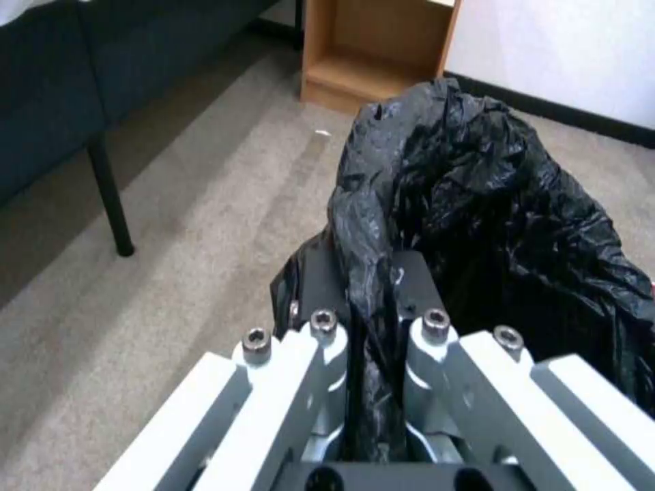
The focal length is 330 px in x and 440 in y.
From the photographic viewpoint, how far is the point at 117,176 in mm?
727

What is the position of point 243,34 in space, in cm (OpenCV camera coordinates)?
(-33.8, -63.9, 134.3)

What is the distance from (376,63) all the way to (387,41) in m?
0.094

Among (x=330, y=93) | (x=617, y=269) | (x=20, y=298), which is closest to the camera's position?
(x=617, y=269)

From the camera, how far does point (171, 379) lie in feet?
1.559

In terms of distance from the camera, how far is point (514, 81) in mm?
1186

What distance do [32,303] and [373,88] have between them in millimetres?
874

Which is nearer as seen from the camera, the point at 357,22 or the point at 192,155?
the point at 192,155

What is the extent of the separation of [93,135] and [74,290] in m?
0.208

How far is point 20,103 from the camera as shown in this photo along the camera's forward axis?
35.7cm

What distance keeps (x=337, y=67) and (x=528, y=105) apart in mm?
710

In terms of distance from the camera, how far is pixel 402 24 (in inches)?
45.10

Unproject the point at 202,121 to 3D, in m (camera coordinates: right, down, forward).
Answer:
(-0.340, -0.251, 0.903)

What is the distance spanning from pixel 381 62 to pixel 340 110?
259mm

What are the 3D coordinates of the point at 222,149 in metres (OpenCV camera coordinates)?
(-0.263, -0.178, 0.832)

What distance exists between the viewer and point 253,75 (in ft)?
3.646

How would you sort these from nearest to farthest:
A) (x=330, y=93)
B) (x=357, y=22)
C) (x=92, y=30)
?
1. (x=92, y=30)
2. (x=330, y=93)
3. (x=357, y=22)

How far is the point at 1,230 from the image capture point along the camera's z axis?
0.596 meters

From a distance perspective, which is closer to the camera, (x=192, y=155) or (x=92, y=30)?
(x=92, y=30)

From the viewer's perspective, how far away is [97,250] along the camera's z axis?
59.8cm

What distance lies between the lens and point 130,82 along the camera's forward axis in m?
0.506

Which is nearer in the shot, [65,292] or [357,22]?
[65,292]

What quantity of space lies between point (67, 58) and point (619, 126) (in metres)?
1.538
